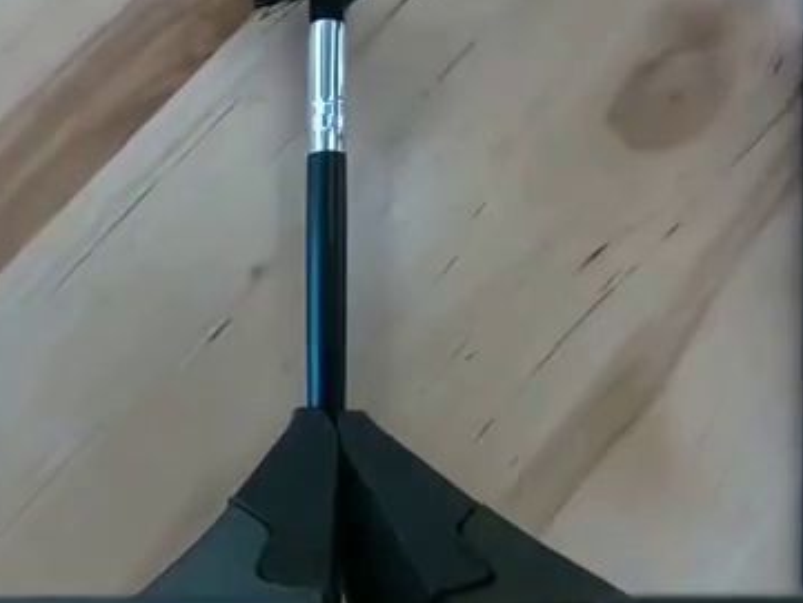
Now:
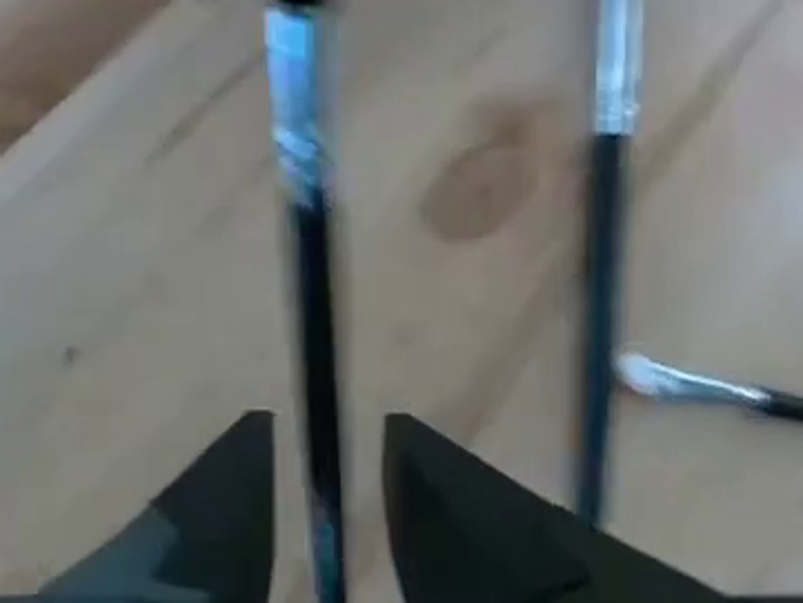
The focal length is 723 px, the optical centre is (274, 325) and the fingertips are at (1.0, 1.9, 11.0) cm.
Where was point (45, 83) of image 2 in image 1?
[223, 12]
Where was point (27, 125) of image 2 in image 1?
[211, 50]
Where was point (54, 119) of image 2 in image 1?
[234, 44]
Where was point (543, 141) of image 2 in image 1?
[741, 39]
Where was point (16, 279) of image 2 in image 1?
[203, 202]
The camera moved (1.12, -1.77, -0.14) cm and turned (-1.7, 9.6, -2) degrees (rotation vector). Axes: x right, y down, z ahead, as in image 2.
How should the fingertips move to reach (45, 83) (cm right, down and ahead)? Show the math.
Same point in image 1: (223, 12)
Lens distortion: small
Corrected for the turn = (223, 12) rotated by (1.7, -9.6, 2) degrees = (109, -26)
Parallax in y = -26 - 83 = -109 px
Pixels from centre = -26 - 325 = -351 px
Depth = (focal length · move down - pixels from centre · move ahead) / parallax = (723 · (-1.77) - (-351) · (-0.14)) / (-109) = (-1279.71 - 49.14) / (-109) = -1328.85 / (-109) = 12.2 cm
Right of the camera = (x - centre x) · depth / focal length = (45 - 274) · 12.2 / 723 = -3.9 cm
Down from the camera = (y - centre y) · depth / focal length = (83 - 325) · 12.2 / 723 = -4.1 cm
Offset = (right, down, depth) - fingertips = (-3.9, -4.1, 12.2) - (1.0, 1.9, 11.0) = (-4.9, -6.0, 1.2) cm
Between the fingers? no
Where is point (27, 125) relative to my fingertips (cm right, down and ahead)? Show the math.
Same point in image 1: (211, 50)
Lens distortion: small
Corrected for the turn = (211, 50) rotated by (1.7, -9.6, 2) degrees = (95, 13)
Parallax in y = 13 - 125 = -112 px
Pixels from centre = 13 - 325 = -312 px
Depth = (focal length · move down - pixels from centre · move ahead) / parallax = (723 · (-1.77) - (-312) · (-0.14)) / (-112) = (-1279.71 - 43.68) / (-112) = -1323.39 / (-112) = 11.8 cm
Right of the camera = (x - centre x) · depth / focal length = (27 - 274) · 11.8 / 723 = -4.0 cm
Down from the camera = (y - centre y) · depth / focal length = (125 - 325) · 11.8 / 723 = -3.3 cm
Offset = (right, down, depth) - fingertips = (-4.0, -3.3, 11.8) - (1.0, 1.9, 11.0) = (-5.0, -5.2, 0.8) cm
Between the fingers? no
